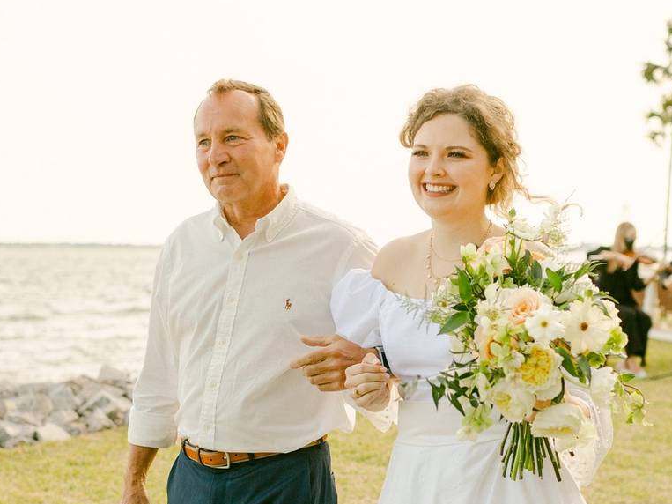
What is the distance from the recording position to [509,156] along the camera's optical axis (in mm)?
2768

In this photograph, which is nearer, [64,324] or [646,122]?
[64,324]

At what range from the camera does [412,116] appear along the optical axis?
2904 mm

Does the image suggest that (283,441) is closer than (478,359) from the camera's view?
No

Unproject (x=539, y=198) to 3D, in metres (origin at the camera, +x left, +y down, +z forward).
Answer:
(-0.77, -0.20, 2.91)

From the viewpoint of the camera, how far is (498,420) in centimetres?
257

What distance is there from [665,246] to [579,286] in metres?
15.6

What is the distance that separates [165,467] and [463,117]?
5.79 metres

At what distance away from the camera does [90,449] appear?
8.01 meters

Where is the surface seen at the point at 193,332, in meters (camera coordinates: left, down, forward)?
(0.57, 0.32, 3.11)

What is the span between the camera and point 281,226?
3102 millimetres

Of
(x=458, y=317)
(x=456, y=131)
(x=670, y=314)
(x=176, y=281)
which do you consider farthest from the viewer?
(x=670, y=314)

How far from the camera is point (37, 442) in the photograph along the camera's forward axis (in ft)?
27.0

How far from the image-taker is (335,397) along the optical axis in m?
3.14

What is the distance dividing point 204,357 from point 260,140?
0.88 m

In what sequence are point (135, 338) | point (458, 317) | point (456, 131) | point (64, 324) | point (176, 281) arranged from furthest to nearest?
1. point (64, 324)
2. point (135, 338)
3. point (176, 281)
4. point (456, 131)
5. point (458, 317)

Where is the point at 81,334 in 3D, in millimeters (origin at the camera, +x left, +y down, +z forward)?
(8314, 2690, 25752)

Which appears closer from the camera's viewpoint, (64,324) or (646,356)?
(646,356)

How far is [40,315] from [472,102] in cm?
3294

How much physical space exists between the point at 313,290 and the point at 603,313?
3.83 feet

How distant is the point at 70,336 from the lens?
2545cm

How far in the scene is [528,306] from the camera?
2125 millimetres

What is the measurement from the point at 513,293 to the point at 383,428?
1.18 meters
